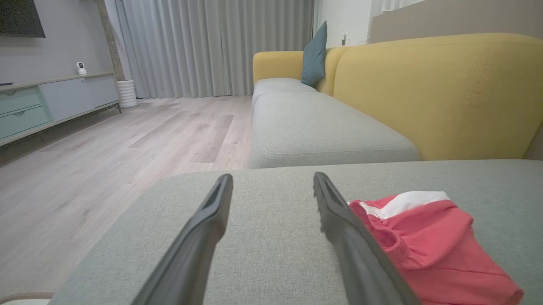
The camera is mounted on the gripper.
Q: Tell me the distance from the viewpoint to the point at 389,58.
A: 90.3 centimetres
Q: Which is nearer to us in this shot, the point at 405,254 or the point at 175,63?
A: The point at 405,254
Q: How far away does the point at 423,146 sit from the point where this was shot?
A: 70.6 centimetres
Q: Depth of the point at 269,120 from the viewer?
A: 89.4 centimetres
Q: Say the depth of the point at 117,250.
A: 28.7 centimetres
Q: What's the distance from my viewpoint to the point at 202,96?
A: 364.4 centimetres
